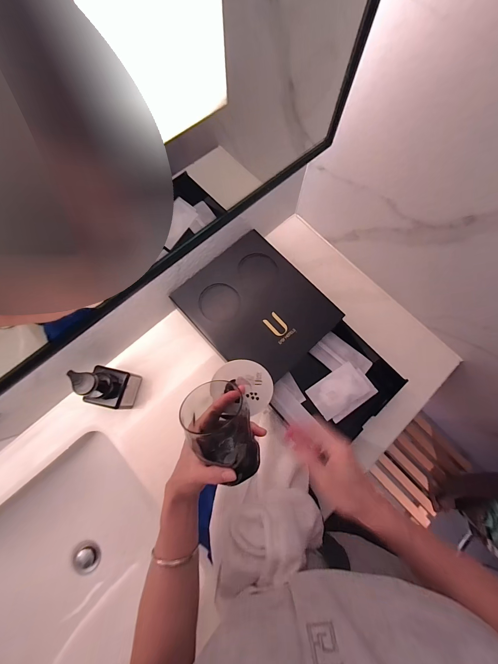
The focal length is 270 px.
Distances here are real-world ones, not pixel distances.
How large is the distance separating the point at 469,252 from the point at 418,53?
270 millimetres

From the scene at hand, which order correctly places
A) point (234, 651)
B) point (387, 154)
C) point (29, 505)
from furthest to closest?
point (29, 505) → point (387, 154) → point (234, 651)

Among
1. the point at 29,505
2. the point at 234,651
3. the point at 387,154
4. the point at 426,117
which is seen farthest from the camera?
the point at 29,505

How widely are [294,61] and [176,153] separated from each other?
0.551m

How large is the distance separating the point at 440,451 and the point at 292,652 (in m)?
0.827

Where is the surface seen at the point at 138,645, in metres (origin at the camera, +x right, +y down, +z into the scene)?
(-0.123, 0.348, 0.296)

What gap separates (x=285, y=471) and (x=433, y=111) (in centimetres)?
55.7

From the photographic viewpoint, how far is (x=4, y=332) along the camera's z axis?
60.3 cm

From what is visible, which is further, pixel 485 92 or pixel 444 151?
pixel 444 151

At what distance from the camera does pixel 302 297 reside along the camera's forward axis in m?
0.528

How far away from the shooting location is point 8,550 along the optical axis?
513 millimetres

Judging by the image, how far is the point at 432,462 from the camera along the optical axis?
798mm

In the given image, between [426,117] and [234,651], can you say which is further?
[426,117]

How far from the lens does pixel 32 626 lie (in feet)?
1.681

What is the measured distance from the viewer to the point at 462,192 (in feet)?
1.199

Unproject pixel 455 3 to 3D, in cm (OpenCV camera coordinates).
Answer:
(20.0, -31.8, 25.9)

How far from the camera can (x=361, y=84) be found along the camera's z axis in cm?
36.6

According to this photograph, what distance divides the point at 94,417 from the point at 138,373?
11.2 cm

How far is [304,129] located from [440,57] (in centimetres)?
23.5

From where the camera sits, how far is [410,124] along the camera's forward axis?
0.354m

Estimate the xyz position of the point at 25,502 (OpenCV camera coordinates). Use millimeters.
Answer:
(-435, 330, 518)

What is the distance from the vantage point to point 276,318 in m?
0.512

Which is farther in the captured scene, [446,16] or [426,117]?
[426,117]
